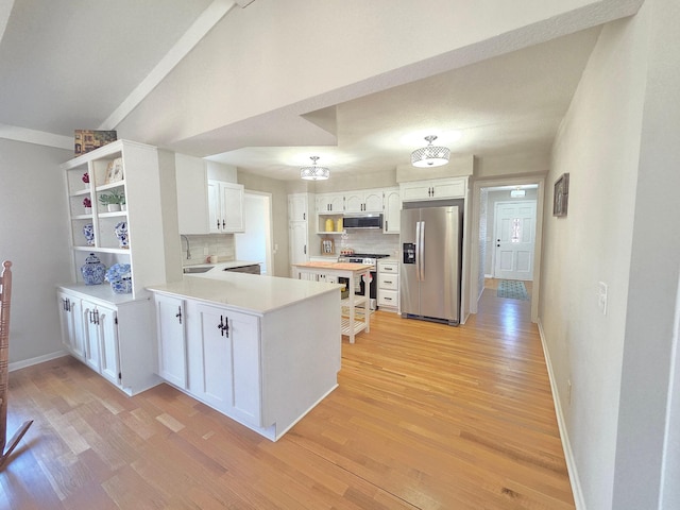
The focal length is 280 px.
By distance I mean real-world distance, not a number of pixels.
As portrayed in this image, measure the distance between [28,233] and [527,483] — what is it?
4611 mm

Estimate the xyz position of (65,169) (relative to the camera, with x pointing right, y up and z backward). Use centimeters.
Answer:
(-295, 92, -300)

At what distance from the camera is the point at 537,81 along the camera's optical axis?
1.96 metres

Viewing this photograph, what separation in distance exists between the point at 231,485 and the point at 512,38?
2475 millimetres

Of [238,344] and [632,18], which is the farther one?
[238,344]

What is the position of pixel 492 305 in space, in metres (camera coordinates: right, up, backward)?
(2.76, -0.91, -5.07)

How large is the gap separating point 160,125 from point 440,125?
2.56m

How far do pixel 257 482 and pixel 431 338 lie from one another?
8.52 feet

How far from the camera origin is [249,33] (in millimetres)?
1761

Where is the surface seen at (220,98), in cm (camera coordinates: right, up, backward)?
(-83, 109, -194)

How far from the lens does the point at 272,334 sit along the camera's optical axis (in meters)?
1.79

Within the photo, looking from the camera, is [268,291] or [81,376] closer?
[268,291]

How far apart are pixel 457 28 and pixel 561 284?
2.06m

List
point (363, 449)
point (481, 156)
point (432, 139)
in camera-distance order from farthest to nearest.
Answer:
1. point (481, 156)
2. point (432, 139)
3. point (363, 449)

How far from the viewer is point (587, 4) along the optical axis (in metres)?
0.89

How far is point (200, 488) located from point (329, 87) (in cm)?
225

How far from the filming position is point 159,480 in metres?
1.56

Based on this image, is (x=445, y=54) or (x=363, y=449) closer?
(x=445, y=54)

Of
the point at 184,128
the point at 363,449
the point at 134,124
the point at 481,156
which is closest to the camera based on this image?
the point at 363,449

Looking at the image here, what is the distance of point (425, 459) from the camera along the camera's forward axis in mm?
1697

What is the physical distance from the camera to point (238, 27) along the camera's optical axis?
180 cm

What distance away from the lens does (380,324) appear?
410 cm

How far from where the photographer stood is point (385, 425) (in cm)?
199
